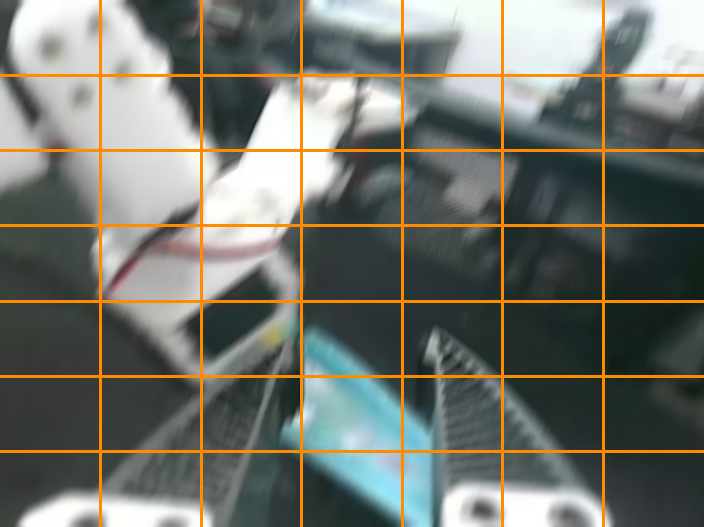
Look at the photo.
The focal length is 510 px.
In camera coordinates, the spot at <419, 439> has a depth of 0.325 m.
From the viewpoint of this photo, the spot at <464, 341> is 0.461 m away.
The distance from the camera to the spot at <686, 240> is 0.432 m.
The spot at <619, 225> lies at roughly 0.465 m from the camera.
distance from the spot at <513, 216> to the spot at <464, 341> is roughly 0.150 m
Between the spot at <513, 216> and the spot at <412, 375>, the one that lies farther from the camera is the spot at <513, 216>.
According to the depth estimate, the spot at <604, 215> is 0.468 m from the camera.
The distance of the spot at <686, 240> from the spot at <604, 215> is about 0.067 m.
